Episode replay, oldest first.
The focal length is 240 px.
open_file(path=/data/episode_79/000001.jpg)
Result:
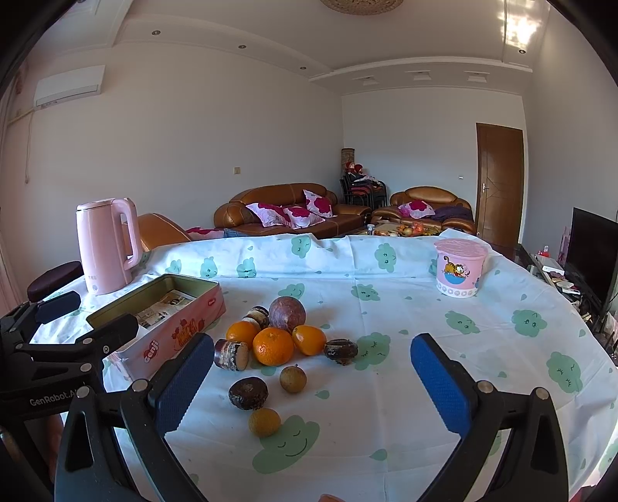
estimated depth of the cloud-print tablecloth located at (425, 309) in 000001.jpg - 33 cm
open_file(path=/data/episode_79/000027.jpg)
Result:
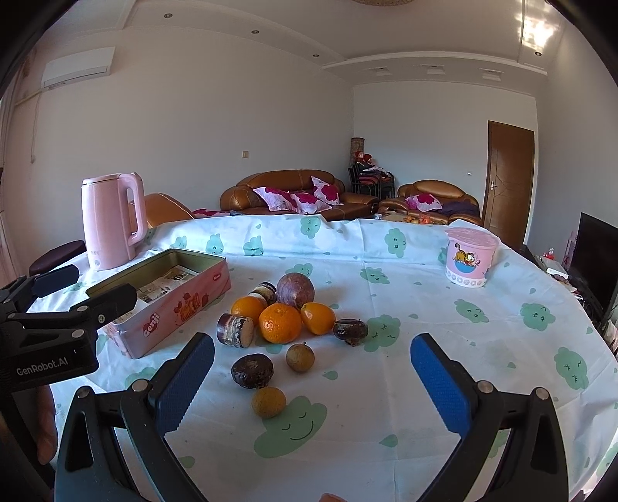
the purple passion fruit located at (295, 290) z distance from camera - 27 cm
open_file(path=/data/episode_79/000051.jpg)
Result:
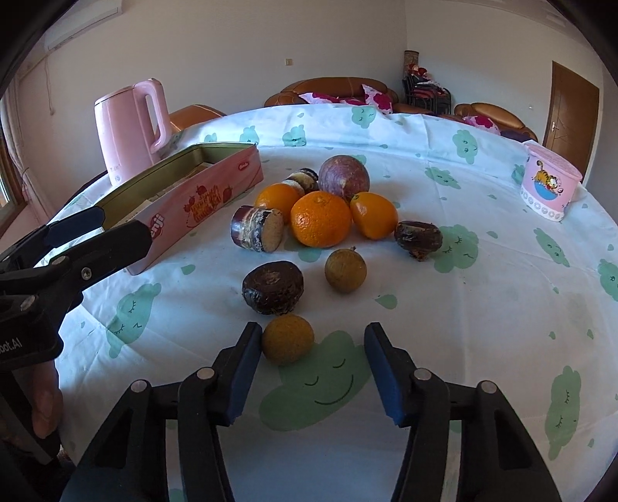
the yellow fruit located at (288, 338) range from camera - 11 cm
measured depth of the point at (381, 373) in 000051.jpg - 9 cm
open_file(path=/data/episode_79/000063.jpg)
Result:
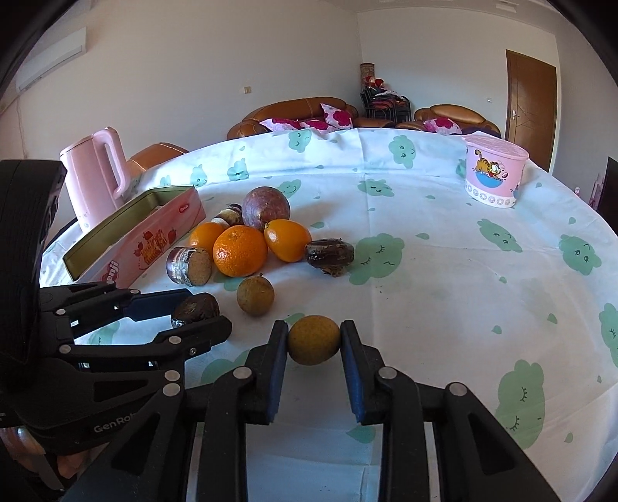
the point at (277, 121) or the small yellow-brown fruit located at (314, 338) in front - the small yellow-brown fruit located at (314, 338)
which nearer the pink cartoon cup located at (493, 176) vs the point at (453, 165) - the pink cartoon cup located at (493, 176)
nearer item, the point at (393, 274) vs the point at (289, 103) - the point at (393, 274)
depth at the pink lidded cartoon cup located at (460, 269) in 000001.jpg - 34 cm
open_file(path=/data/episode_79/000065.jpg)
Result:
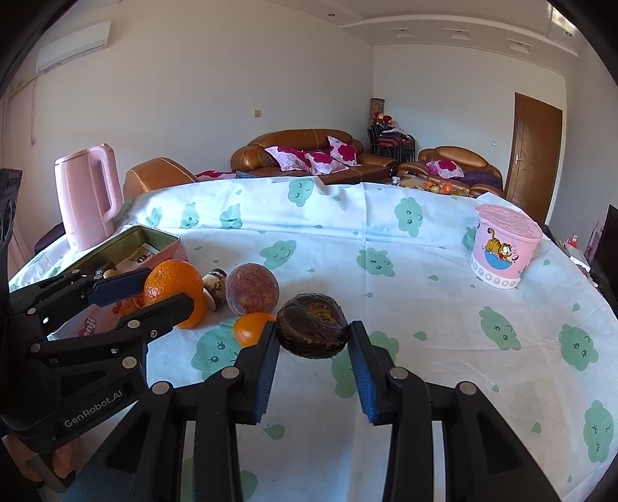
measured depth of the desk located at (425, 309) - 21 cm
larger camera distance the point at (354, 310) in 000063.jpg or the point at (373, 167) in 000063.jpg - the point at (373, 167) in 000063.jpg
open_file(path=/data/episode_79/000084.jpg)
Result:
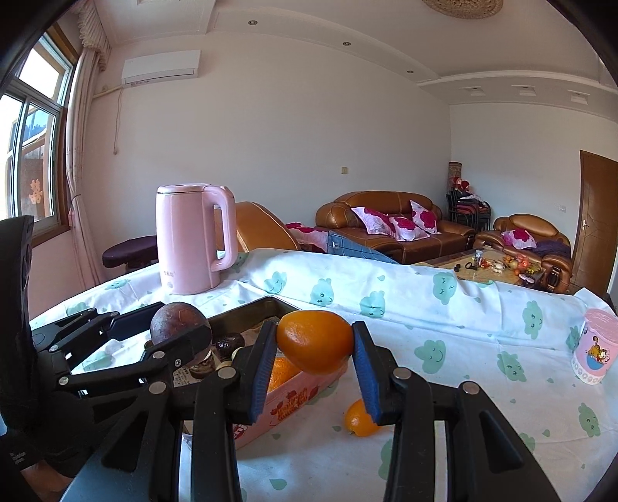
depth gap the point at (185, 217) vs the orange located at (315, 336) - 29 cm
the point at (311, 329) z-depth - 11 cm
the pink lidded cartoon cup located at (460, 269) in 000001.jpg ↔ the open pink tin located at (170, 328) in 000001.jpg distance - 44 cm
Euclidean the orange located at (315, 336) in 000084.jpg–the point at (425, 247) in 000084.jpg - 241 cm
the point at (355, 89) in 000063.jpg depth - 321 cm
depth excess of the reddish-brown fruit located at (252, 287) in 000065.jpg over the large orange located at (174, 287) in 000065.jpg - 5 cm
